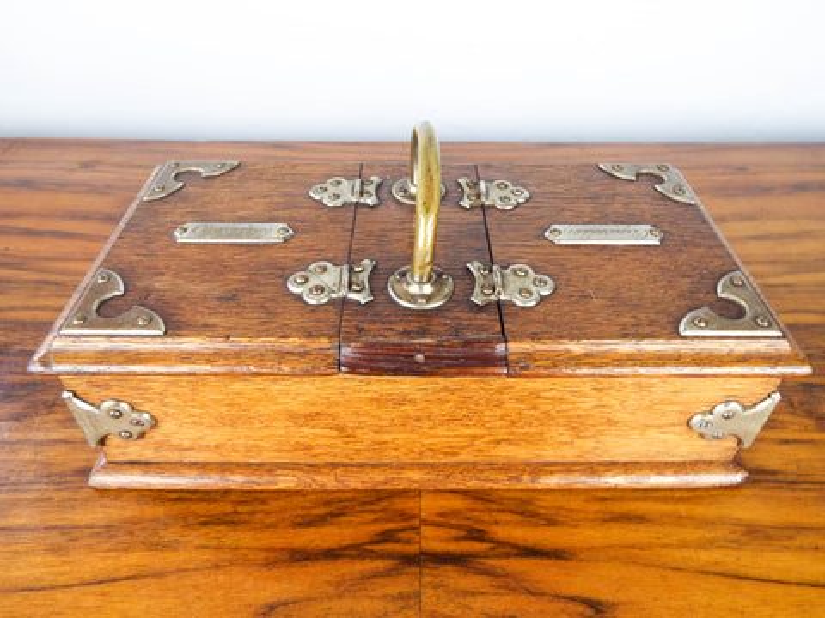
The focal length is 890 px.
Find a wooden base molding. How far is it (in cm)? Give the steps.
Pixel: (415, 476)
Opposite edges: (90, 476), (745, 476)
Apparent size = 745 - 90 = 655 px
Physical size ≈ 29.8 cm
Distance from the camera = focal length * physical size / apparent size = 890 * 29.8 / 655 = 40.5 cm
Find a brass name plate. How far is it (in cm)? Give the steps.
Pixel: (234, 232)
Opposite edges: (176, 234), (294, 232)
Apparent size = sqrt((294 - 176)^2 + (234 - 232)^2) = 118 px
Physical size ≈ 5.4 cm
Distance from the camera = focal length * physical size / apparent size = 890 * 5.4 / 118 = 40.7 cm
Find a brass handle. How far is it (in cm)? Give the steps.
Pixel: (428, 205)
Opposite edges: (421, 308), (427, 122)
Apparent size = sqrt((427 - 421)^2 + (308 - 122)^2) = 186 px
Physical size ≈ 7.7 cm
Distance from the camera = focal length * physical size / apparent size = 890 * 7.7 / 186 = 36.8 cm
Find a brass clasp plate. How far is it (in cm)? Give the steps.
Pixel: (332, 282)
Opposite edges: (287, 285), (368, 278)
Apparent size = sqrt((368 - 287)^2 + (285 - 278)^2) = 81 px
Physical size ≈ 3.5 cm
Distance from the camera = focal length * physical size / apparent size = 890 * 3.5 / 81 = 38.5 cm
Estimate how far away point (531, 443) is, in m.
0.401
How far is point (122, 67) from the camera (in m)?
0.545
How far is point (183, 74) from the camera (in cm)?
54.7
